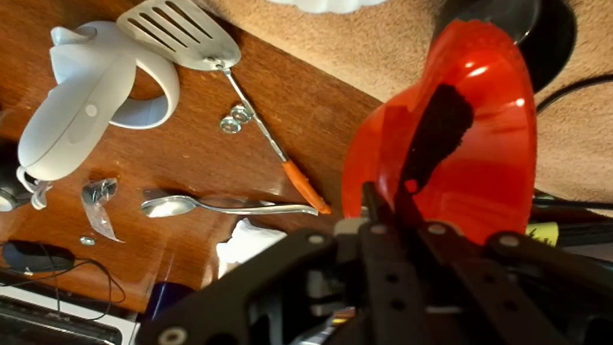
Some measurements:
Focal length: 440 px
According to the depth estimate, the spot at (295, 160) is 448 millimeters from the camera.
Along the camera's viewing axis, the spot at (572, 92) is 326 millimeters out.
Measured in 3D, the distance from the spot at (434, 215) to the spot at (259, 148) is 247 millimeters.
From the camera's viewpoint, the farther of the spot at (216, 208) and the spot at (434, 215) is the spot at (216, 208).
